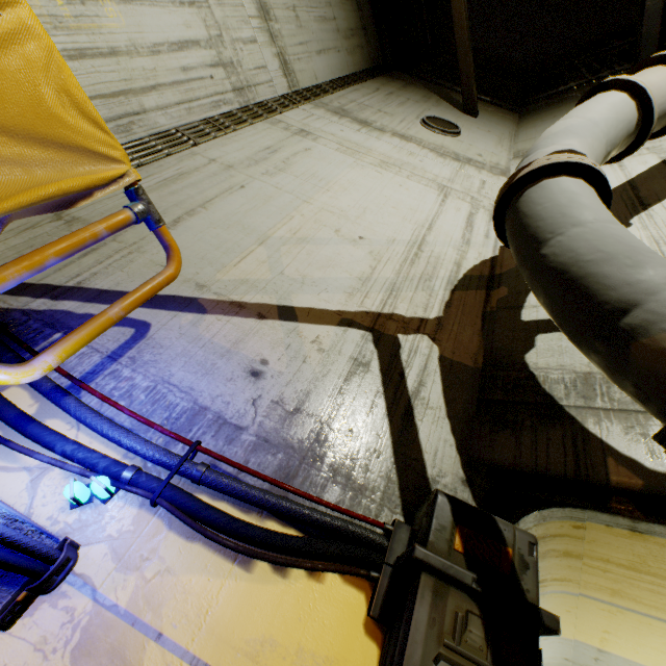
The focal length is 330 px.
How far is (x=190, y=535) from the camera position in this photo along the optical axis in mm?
1479

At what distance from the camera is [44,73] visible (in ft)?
4.68

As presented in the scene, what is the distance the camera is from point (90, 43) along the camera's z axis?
10.7 ft

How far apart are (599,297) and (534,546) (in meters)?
1.09

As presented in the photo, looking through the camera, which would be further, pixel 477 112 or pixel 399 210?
pixel 477 112

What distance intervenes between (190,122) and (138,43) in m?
0.83

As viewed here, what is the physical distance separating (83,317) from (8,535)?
4.26 ft

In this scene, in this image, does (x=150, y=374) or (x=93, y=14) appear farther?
(x=93, y=14)

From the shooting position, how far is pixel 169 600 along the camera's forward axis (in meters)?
1.33

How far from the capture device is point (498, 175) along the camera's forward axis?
18.0 feet

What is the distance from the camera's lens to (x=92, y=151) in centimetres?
158

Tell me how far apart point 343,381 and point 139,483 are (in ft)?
4.00

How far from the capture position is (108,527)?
1439 millimetres

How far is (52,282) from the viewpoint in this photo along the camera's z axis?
2.23 meters

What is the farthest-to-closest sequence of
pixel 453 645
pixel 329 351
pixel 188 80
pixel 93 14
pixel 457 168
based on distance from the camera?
pixel 457 168, pixel 188 80, pixel 93 14, pixel 329 351, pixel 453 645

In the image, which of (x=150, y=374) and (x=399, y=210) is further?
(x=399, y=210)

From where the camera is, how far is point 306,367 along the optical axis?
2.20 metres

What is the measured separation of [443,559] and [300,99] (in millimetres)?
6770

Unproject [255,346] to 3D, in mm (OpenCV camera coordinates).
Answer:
(-518, 87, 2227)

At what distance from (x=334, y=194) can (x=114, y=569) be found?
3.72m

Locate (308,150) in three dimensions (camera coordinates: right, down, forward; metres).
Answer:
(-0.34, -2.50, 4.56)

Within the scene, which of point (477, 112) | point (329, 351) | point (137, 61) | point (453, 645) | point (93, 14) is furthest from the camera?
point (477, 112)

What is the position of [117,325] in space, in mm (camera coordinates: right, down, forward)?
(-1370, -50, 2113)
